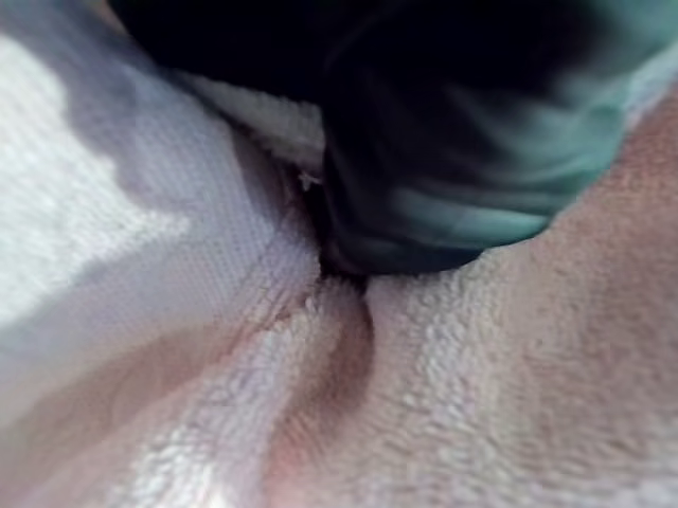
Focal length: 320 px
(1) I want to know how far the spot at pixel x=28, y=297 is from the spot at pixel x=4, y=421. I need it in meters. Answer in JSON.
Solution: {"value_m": 0.034}
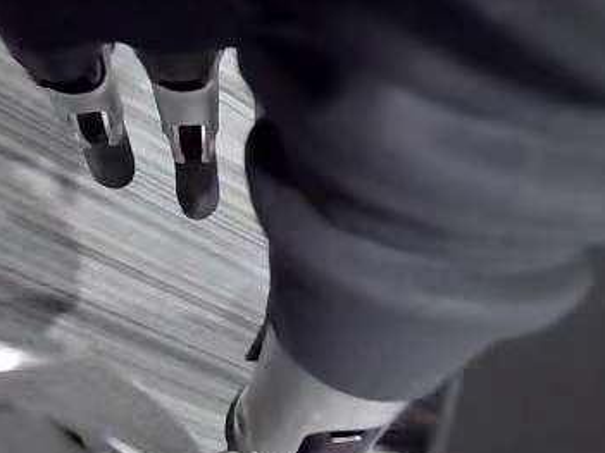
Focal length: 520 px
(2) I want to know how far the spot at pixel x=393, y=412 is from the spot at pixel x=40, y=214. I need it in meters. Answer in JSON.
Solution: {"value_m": 0.540}
